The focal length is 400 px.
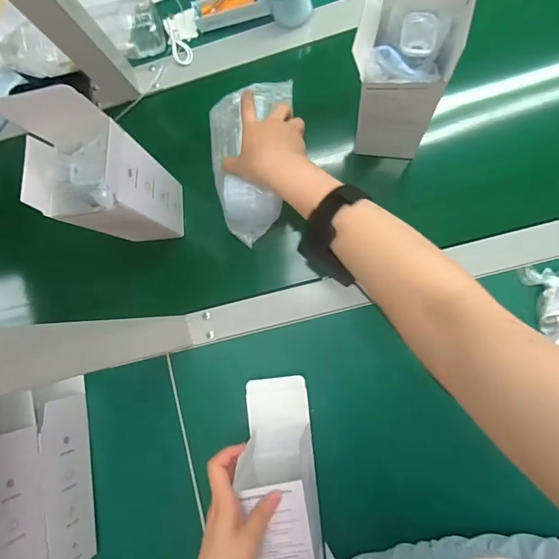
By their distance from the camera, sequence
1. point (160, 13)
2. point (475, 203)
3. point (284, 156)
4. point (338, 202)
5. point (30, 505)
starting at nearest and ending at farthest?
point (338, 202) < point (284, 156) < point (30, 505) < point (160, 13) < point (475, 203)

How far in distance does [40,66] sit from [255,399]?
1.686 feet

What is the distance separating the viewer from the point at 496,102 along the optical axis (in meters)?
1.19

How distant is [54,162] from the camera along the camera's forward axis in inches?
14.28

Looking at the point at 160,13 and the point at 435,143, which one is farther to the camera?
the point at 435,143

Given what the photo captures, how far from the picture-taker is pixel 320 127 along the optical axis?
0.68m

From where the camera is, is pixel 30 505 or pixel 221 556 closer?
pixel 221 556

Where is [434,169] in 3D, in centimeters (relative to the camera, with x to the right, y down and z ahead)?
(55.7, -39.7, 143.4)

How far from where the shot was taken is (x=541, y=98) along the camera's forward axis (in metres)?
1.16

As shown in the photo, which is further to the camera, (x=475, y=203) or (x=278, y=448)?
(x=475, y=203)

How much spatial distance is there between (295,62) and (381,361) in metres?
0.46

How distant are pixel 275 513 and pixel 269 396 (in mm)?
118

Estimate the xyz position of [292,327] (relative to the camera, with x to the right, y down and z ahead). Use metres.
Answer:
(0.017, 0.064, 0.537)

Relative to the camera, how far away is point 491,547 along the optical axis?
40.1cm

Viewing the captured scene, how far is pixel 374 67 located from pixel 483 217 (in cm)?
122.0

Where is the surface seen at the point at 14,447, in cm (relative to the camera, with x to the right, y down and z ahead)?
(-27.9, 17.6, 42.1)

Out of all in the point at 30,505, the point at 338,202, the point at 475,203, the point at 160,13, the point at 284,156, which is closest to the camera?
the point at 338,202

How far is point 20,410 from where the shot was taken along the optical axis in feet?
1.41

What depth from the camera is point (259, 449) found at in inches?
18.29

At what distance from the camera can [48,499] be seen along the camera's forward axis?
449mm

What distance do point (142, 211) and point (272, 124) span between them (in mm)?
173

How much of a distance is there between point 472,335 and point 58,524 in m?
0.48

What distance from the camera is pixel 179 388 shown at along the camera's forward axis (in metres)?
0.51
